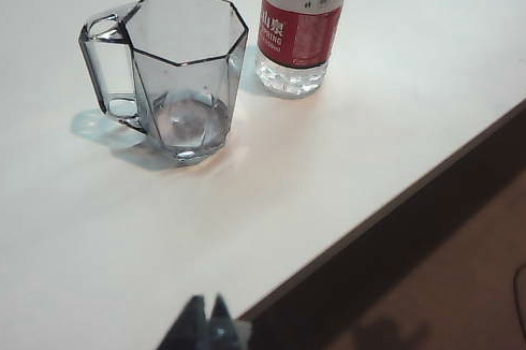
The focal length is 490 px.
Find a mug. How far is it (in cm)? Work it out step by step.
Pixel: (187, 102)
Opposite edges: (84, 56), (238, 85)
Apparent size = sqrt((238 - 84)^2 + (85 - 56)^2) = 157 px
True size: about 10.4 cm
Distance from the camera = focal length * true size / apparent size = 490 * 10.4 / 157 = 32.5 cm
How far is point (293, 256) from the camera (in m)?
0.321
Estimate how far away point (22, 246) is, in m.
0.310
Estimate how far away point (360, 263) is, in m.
1.157
